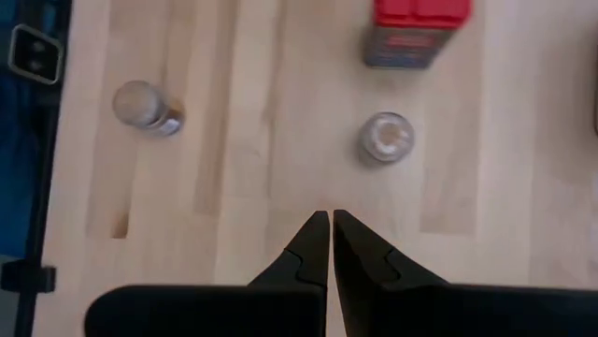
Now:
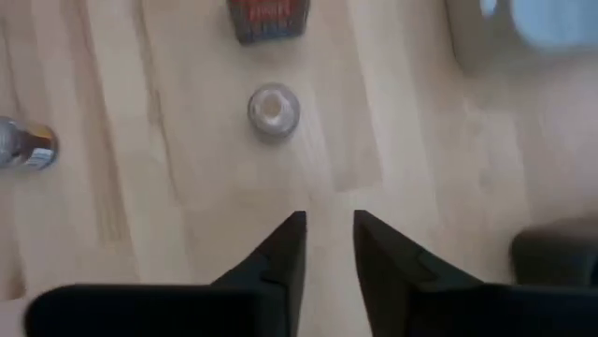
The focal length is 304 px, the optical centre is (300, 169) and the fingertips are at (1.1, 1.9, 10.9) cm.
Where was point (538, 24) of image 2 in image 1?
out of view
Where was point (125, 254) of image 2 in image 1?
[210, 228]
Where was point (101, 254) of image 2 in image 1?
[190, 222]
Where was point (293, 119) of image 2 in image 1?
[403, 151]
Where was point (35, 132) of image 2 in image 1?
[171, 105]
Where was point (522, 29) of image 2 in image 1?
out of view
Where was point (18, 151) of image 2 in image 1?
[158, 118]
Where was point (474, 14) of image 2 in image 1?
out of view
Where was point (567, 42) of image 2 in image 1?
out of view
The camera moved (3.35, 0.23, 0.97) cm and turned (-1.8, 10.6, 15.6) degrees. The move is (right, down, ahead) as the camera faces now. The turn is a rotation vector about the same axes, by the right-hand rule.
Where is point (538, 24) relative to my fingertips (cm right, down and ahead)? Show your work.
In image 1: out of view, so can't triangulate
Depth ≈ 21.4 cm
Right of the camera ≈ 17.0 cm
Down from the camera ≈ -10.3 cm
Offset = (right, down, depth) - fingertips = (17.0, -10.3, 21.4) - (1.1, 1.9, 10.9) = (15.9, -12.2, 10.5) cm
Between the fingers? no
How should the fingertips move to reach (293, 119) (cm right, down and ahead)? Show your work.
In image 1: (403, 151)
Lens distortion: small
Without the rotation = (403, 151) rotated by (1.8, -10.6, -15.6) degrees = (335, 124)
Parallax in x = 335 - 293 = 42 px
Pixels from centre = 335 - 300 = 35 px
Depth = (focal length · move right - pixels from centre · move ahead) / parallax = (304 · 3.35 - 35 · 0.97) / 42 = (1018.4 - 33.95) / 42 = 984.45 / 42 = 23.4 cm
Right of the camera = (x - centre x) · depth / focal length = (293 - 300) · 23.4 / 304 = -0.5 cm
Down from the camera = (y - centre y) · depth / focal length = (119 - 169) · 23.4 / 304 = -3.8 cm
Offset = (right, down, depth) - fingertips = (-0.5, -3.8, 23.4) - (1.1, 1.9, 10.9) = (-1.6, -5.7, 12.5) cm
Between the fingers? no
